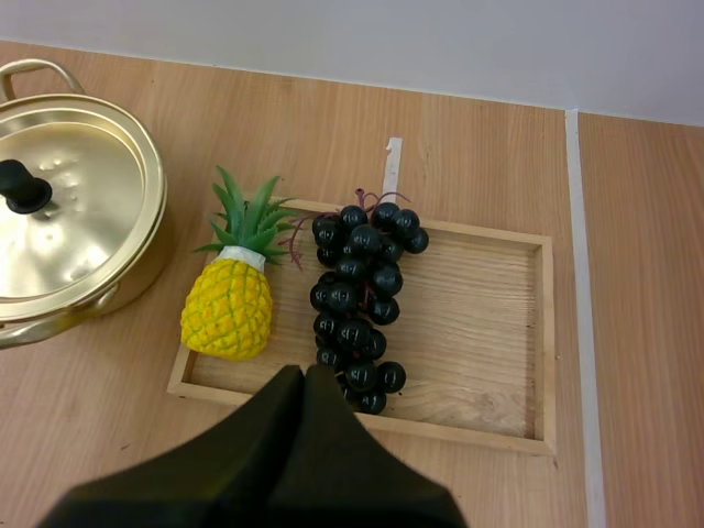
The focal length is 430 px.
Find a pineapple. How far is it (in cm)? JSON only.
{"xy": [226, 318], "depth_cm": 26.3}
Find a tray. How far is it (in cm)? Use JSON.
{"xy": [473, 334], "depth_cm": 31.9}
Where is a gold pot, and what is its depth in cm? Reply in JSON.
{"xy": [84, 233], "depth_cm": 27.3}
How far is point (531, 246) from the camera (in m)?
0.335
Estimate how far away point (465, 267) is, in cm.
33.8
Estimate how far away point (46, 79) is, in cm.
41.2
